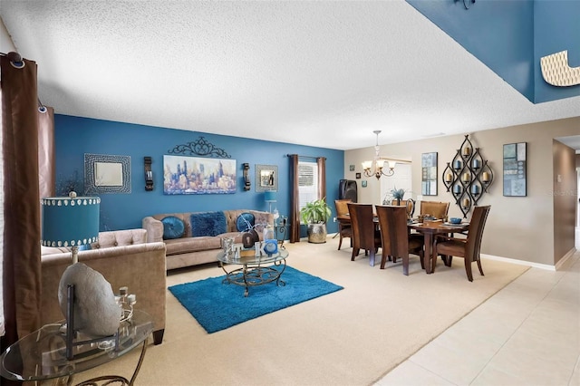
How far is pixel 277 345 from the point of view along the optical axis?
7.41 feet

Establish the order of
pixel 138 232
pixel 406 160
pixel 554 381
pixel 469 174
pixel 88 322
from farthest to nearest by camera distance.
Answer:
pixel 406 160, pixel 469 174, pixel 138 232, pixel 554 381, pixel 88 322

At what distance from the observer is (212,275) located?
4.07m

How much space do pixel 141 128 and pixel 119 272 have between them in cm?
333

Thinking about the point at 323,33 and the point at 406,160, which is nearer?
the point at 323,33

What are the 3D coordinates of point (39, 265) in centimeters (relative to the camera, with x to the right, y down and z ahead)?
(-154, 45, 172)

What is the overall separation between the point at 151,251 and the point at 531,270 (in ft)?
17.5

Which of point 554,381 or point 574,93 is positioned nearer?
point 554,381

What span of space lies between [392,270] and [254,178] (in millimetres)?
3309

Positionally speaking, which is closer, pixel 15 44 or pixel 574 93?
pixel 15 44

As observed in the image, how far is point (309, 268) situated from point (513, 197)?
3.70 meters

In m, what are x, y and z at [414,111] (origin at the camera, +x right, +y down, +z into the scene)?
(1.74, -1.14, 3.92)

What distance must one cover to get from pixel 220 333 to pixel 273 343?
1.63 ft

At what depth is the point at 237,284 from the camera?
11.6 ft

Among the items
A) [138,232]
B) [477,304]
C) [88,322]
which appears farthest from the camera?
[138,232]

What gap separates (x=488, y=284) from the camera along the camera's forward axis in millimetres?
3645

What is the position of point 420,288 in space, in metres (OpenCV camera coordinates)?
(1.63, 1.19, 3.48)

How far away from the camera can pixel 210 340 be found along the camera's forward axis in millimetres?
2352

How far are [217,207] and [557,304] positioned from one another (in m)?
5.07

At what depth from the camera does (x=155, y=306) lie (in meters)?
2.29

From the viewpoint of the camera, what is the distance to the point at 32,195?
66.0 inches

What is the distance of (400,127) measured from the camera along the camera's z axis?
4855 millimetres

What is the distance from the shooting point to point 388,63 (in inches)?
96.0
